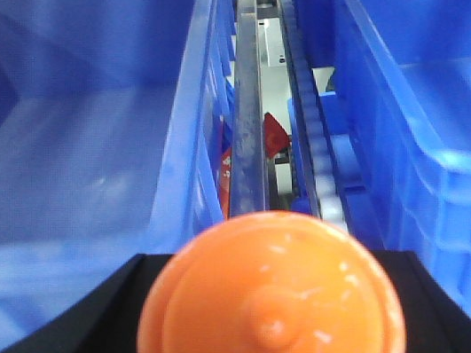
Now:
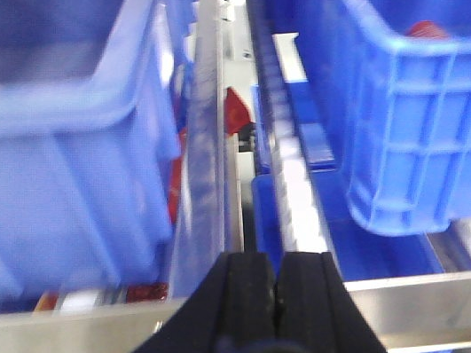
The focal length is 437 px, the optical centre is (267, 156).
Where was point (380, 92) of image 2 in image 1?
[430, 195]
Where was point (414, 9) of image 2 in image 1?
[459, 40]
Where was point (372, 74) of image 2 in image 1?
[421, 175]
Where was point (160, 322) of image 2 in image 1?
out of view
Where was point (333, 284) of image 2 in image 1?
on the gripper
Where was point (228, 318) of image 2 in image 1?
on the gripper
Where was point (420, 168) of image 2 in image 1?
out of view
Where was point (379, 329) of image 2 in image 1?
out of view
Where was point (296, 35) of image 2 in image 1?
[335, 71]
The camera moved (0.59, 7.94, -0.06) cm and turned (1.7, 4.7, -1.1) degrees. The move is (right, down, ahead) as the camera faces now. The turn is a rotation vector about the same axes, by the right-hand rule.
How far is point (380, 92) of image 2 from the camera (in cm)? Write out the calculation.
Match in image 1: (430, 195)
Lens distortion: small
Corrected for the turn = (430, 195) rotated by (-1.7, -4.7, 1.1) degrees = (390, 210)
Parallax in y = 210 - 92 = 118 px
Pixels from centre = 210 - 156 = 54 px
Depth = (focal length · move down - pixels from centre · move ahead) / parallax = (437 · 7.94 - 54 · (-0.06)) / 118 = (3469.78 - (-3.24)) / 118 = 3473.02 / 118 = 29.4 cm
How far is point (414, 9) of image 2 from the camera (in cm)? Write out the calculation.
Match in image 1: (459, 40)
Lens distortion: small
Corrected for the turn = (459, 40) rotated by (-1.7, -4.7, 1.1) degrees = (418, 60)
Parallax in y = 60 - 9 = 51 px
Pixels from centre = 60 - 156 = -96 px
Depth = (focal length · move down - pixels from centre · move ahead) / parallax = (437 · 7.94 - (-96) · (-0.06)) / 51 = (3469.78 - 5.76) / 51 = 3464.02 / 51 = 67.9 cm
